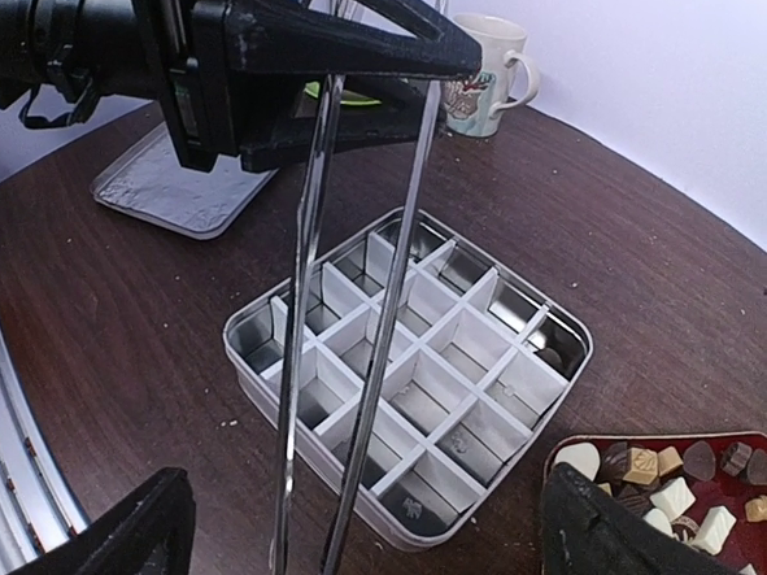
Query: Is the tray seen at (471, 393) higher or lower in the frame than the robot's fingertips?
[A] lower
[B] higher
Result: [B]
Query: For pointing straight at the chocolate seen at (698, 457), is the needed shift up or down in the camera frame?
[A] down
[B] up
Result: [A]
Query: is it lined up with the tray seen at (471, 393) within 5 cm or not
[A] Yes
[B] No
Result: [B]
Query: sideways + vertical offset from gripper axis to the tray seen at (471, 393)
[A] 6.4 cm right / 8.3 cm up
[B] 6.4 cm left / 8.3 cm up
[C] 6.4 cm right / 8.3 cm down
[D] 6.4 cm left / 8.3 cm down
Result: [C]
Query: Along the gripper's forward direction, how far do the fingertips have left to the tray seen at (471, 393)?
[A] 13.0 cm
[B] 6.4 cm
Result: [A]
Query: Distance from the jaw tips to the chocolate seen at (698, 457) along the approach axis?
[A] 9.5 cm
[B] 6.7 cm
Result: [A]
